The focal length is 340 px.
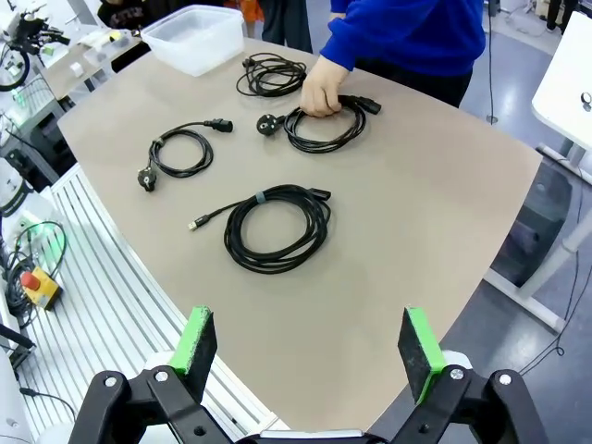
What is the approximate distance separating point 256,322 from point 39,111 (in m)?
1.95

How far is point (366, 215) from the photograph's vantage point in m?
0.48

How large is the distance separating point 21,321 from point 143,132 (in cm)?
60.1

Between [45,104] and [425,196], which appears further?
[45,104]

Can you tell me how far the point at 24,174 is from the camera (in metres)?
2.02

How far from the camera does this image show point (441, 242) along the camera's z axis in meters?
0.43

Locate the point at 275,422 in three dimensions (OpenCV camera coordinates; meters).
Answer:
(-0.036, 0.302, 0.463)

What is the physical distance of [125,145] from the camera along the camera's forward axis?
0.69m

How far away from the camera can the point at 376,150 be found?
543mm

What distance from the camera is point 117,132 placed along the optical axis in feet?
2.39

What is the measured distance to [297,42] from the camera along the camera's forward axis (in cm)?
188.8

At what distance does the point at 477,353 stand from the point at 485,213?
3.067 ft

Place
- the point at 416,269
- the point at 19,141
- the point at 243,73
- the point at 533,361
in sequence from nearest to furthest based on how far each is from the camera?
the point at 416,269 → the point at 243,73 → the point at 533,361 → the point at 19,141

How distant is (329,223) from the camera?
478 mm

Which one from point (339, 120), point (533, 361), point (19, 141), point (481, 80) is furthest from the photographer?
point (481, 80)

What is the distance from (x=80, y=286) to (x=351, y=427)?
68.1 cm

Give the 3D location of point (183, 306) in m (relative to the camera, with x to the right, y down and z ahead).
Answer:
(-0.160, 0.109, 0.443)

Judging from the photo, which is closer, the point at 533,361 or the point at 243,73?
the point at 243,73

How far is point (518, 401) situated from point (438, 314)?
1.068 feet

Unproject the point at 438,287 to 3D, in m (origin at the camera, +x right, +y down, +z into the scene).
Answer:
(0.180, 0.075, 0.400)

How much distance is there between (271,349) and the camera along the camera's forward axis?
39.3 cm

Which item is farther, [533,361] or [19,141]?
[19,141]

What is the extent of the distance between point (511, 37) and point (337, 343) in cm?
338.5
